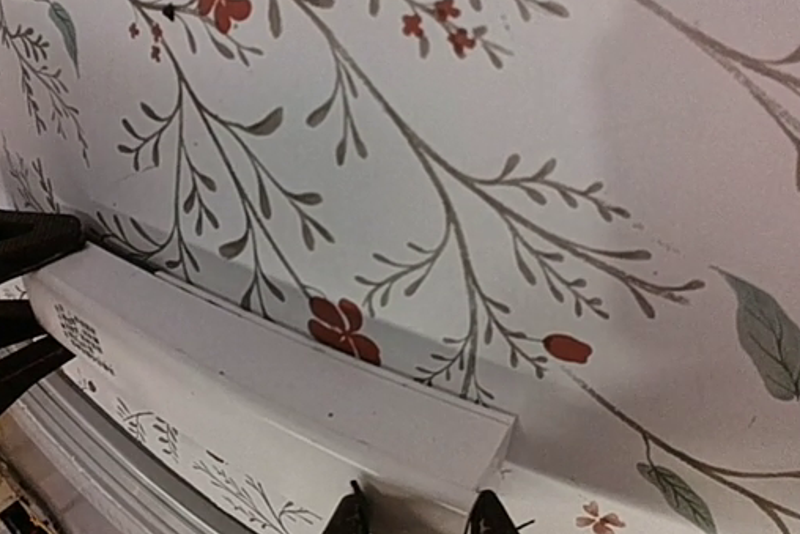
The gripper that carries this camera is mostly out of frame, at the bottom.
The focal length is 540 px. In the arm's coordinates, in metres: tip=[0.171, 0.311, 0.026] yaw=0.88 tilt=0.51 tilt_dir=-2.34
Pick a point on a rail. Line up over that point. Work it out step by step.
Rail: at (125, 501)
Going straight down, the gripper lands at: (417, 512)
Offset right in the image ≈ -0.207 m
Offset up in the image ≈ -0.157 m, after correcting for the viewing angle (in raw pixels, the point is above the landing spot)
Image right, in the arm's axes = (cos(yaw), sin(yaw)) = (cos(0.88), sin(0.88)) = (0.637, 0.771)
Image up, in the arm's axes = (-sin(yaw), cos(yaw)) = (-0.771, 0.637)
Move = offset right × image right + offset up × image up = -0.207 × (0.637, 0.771) + (-0.157) × (-0.771, 0.637) = (-0.011, -0.260) m
New position = tip + move = (0.171, 0.311) + (-0.011, -0.260) = (0.160, 0.051) m
Distance to move = √((-0.011)² + (-0.260)²) = 0.260 m
Lined up before the move (within 0.02 m)? 0.260 ≥ 0.02, so no
